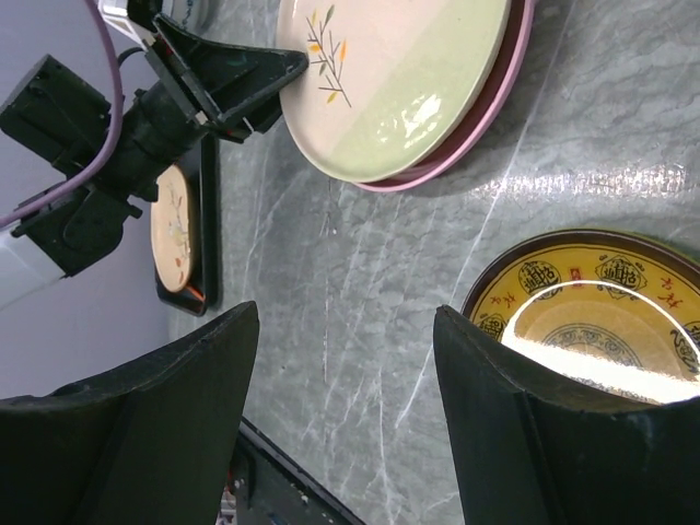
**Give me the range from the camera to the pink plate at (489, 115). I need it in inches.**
9.1 inches.

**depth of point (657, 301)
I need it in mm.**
Looks like 190 millimetres.

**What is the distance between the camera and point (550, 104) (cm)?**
Maybe 23.5 centimetres.

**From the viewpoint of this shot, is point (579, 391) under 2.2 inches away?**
No.

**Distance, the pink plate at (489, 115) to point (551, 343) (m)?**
It comes to 0.128 metres.

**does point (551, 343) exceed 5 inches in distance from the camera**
Yes.

